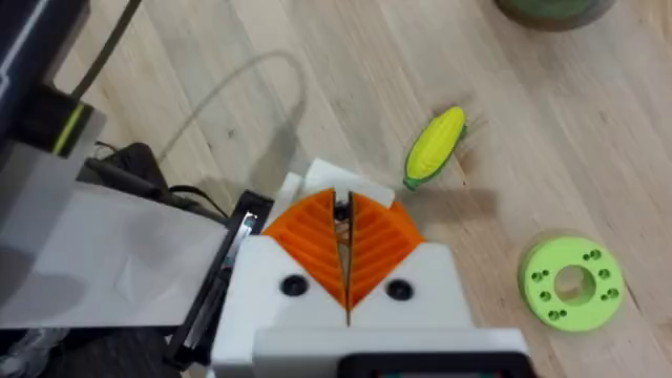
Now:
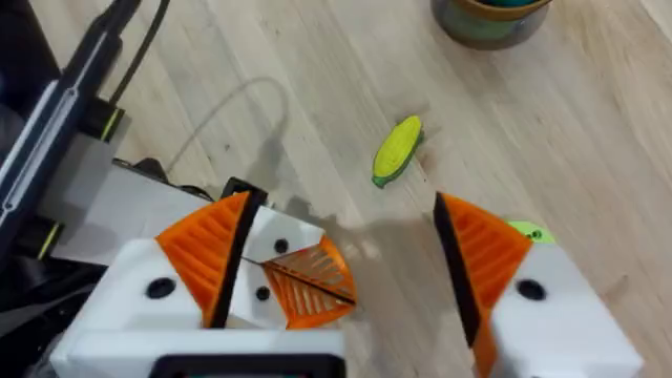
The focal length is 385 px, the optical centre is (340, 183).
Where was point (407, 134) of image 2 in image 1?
[449, 129]
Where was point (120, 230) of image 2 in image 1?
[89, 278]
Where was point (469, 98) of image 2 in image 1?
[522, 88]
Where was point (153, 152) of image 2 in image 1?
[143, 136]
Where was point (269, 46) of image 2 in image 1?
[284, 14]
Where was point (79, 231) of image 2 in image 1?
[22, 288]
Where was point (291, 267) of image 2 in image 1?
hidden
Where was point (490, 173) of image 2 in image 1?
[542, 179]
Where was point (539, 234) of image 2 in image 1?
[597, 255]
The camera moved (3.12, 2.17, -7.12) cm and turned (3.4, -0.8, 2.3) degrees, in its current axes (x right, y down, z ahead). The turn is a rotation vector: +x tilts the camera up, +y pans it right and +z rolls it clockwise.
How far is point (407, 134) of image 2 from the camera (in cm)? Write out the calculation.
In image 1: (449, 129)
Lens distortion: small
Corrected for the turn = (449, 129) rotated by (-3.4, 0.8, -2.3) degrees = (452, 148)
Shift in x = 452 - 407 = 45 px
Pixels from centre = 452 - 340 = 112 px
Depth = (focal length · move right - pixels from centre · move ahead) / shift = (385 · 3.12 - 112 · (-7.12)) / 45 = (1201.2 - (-797.44)) / 45 = 1998.64 / 45 = 44.4 cm
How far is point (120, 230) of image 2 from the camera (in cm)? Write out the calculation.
In image 1: (89, 278)
Lens distortion: small
Corrected for the turn = (89, 278) rotated by (-3.4, 0.8, -2.3) degrees = (97, 312)
Shift in y = 312 - 230 = 82 px
Pixels from centre = 312 - 183 = 129 px
Depth = (focal length · move down - pixels from centre · move ahead) / shift = (385 · 2.17 - 129 · (-7.12)) / 82 = (835.45 - (-918.48)) / 82 = 1753.93 / 82 = 21.4 cm
